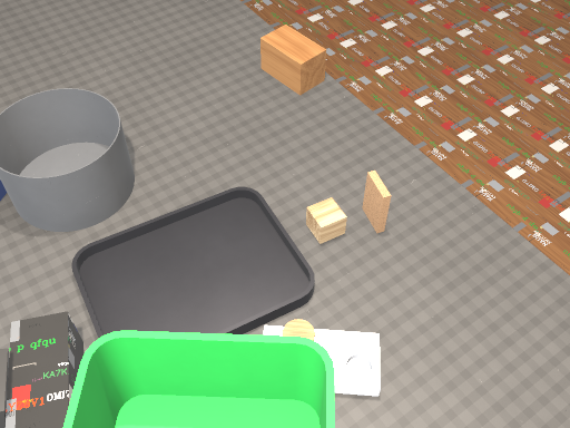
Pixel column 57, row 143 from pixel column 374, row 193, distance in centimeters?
37.1
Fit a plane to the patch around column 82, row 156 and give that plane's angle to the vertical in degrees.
90
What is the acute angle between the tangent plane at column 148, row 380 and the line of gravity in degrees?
0
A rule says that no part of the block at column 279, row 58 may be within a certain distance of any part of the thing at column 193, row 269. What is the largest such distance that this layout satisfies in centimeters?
18.1
